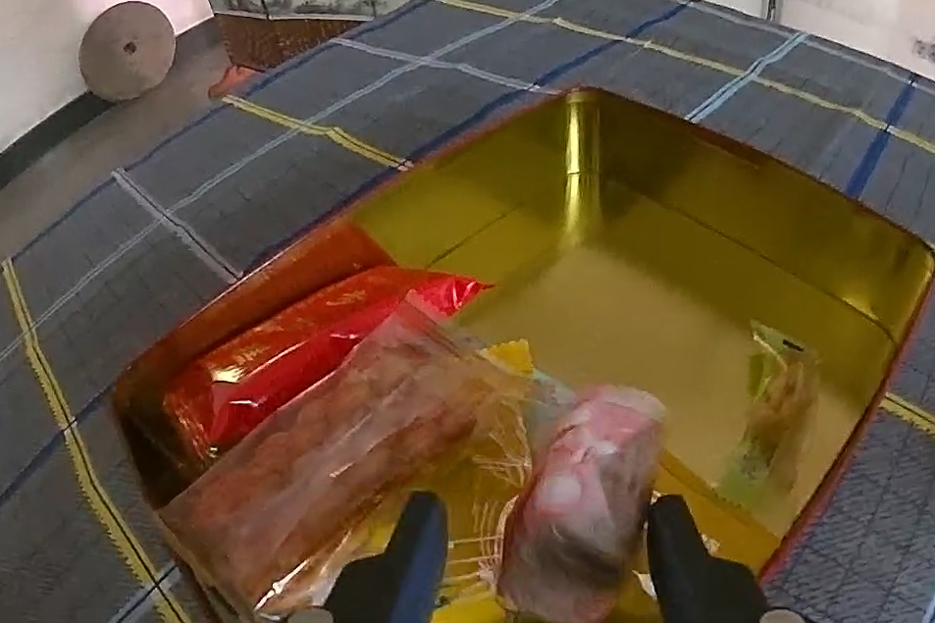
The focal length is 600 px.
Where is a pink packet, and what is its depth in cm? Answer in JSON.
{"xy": [586, 504], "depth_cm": 10.4}
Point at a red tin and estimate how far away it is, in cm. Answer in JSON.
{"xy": [900, 298], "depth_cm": 19.8}
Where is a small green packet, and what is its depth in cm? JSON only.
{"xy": [777, 416], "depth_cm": 18.5}
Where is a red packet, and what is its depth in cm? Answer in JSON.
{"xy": [301, 357], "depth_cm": 16.4}
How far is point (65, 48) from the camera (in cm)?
178.1
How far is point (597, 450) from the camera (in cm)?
11.0
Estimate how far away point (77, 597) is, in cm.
16.0
